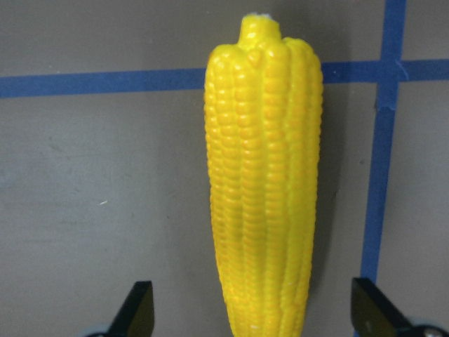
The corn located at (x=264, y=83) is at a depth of 4.5in.
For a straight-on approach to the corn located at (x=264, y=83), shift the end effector 0.1in right and 3.6in up.
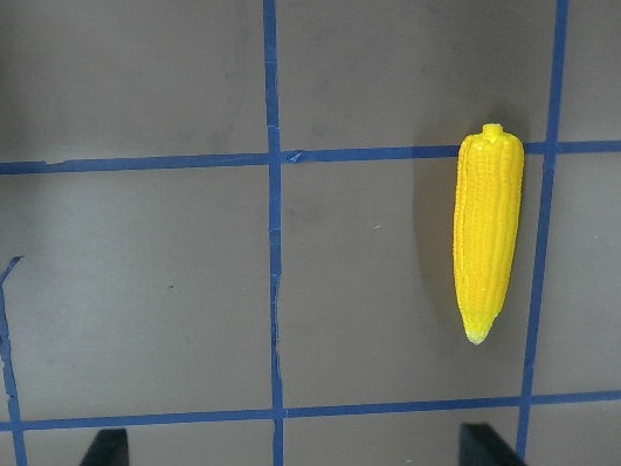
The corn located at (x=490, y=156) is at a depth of 16.5in.
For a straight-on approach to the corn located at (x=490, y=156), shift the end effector 6.7in right and 3.8in up.
